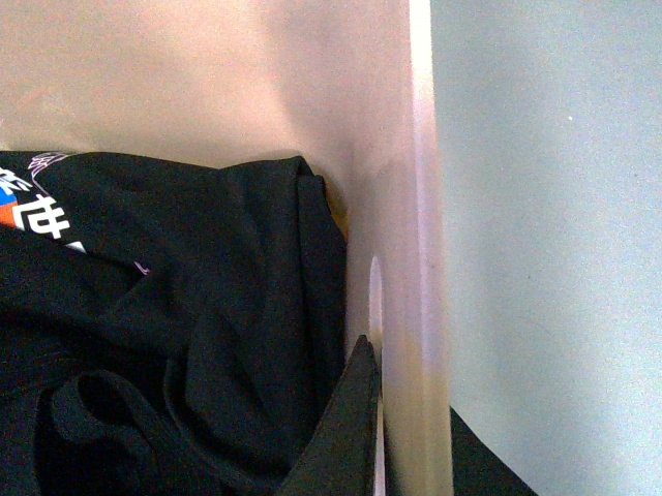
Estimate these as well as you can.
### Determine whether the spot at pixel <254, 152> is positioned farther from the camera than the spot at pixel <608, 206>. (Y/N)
N

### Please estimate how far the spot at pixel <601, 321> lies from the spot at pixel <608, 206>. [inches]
Approximately 3.4 in

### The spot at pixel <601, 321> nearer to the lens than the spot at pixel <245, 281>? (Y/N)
N

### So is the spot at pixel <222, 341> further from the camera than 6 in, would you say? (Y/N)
Y

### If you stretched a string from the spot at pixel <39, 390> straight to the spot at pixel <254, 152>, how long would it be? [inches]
Approximately 6.1 in

